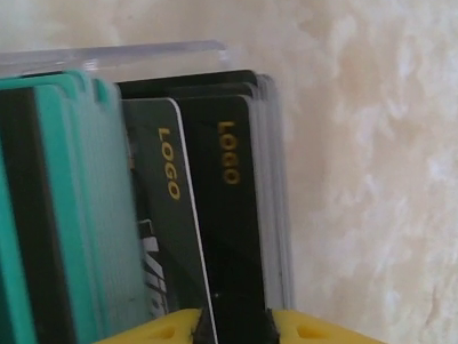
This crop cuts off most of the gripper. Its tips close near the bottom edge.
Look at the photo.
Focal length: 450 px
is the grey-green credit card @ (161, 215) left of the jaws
Yes.
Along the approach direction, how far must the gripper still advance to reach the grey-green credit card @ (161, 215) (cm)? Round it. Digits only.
2
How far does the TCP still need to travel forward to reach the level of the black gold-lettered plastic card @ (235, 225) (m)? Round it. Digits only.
0.02
